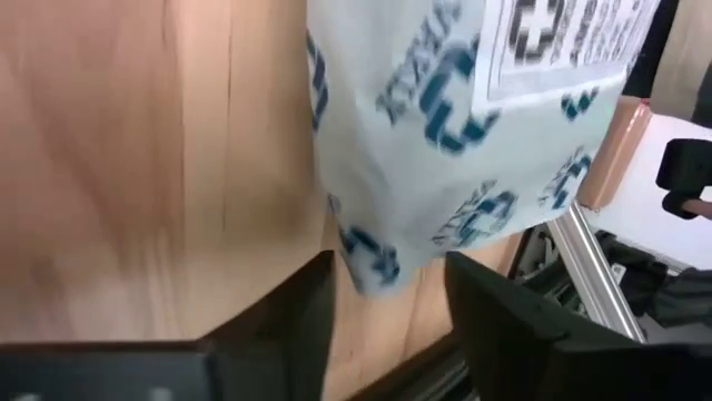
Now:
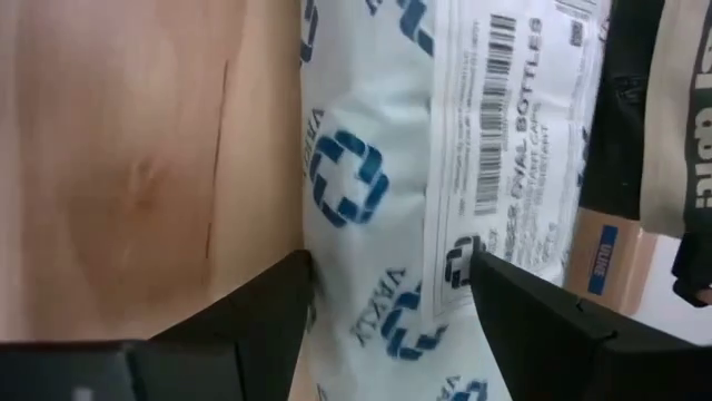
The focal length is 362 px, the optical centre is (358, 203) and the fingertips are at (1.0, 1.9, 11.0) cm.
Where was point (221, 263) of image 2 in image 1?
[193, 35]
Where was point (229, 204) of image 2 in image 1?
out of view
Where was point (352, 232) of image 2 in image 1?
out of view
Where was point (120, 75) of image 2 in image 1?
out of view
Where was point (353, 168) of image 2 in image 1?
out of view
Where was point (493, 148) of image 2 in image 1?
out of view
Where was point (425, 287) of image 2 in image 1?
[483, 49]
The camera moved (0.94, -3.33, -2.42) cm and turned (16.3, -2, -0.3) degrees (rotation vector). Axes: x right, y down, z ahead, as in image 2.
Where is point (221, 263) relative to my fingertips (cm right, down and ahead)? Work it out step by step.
In image 1: (193, 35)
Lens distortion: small
Corrected for the turn = (193, 35) rotated by (-16.3, 2, 0.3) degrees = (221, 149)
Parallax in y = 149 - 263 = -114 px
Pixels from centre = 149 - 203 = -54 px
Depth = (focal length * move down - pixels from centre * move ahead) / parallax = (362 * (-3.33) - (-54) * (-2.42)) / (-114) = (-1205.46 - 130.68) / (-114) = -1336.14 / (-114) = 11.7 cm
Right of the camera = (x - centre x) * depth / focal length = (221 - 358) * 11.7 / 362 = -4.4 cm
Down from the camera = (y - centre y) * depth / focal length = (263 - 203) * 11.7 / 362 = 1.9 cm
From the fingertips = (right, down, depth) - fingertips = (-4.4, 1.9, 11.7) - (1.0, 1.9, 11.0) = (-5.4, 0.0, 0.7) cm
Is that point where the fingertips would close? no
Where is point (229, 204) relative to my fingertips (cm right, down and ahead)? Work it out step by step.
In image 1: out of view, so can't triangulate
Depth by eye: about 11.2 cm
Right of the camera = (x - centre x) * depth / focal length = (229 - 358) * 11.2 / 362 = -4.0 cm
Down from the camera = (y - centre y) * depth / focal length = (204 - 203) * 11.2 / 362 = 0.0 cm
From the fingertips = (right, down, depth) - fingertips = (-4.0, 0.0, 11.2) - (1.0, 1.9, 11.0) = (-5.0, -1.9, 0.2) cm
Is that point where the fingertips would close? no
